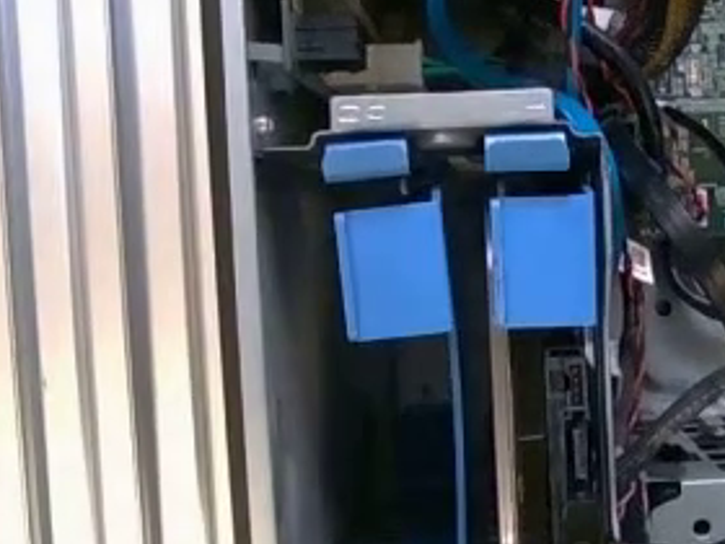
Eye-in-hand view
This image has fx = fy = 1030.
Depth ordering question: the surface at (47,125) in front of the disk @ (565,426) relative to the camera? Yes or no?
no

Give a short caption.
Drive bays inside a computer case

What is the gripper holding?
No gripper is visible in the photo, and nothing is seen being held.

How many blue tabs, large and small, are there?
Four blue tabs

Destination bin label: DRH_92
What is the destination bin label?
The destination bin label is DRH_92.

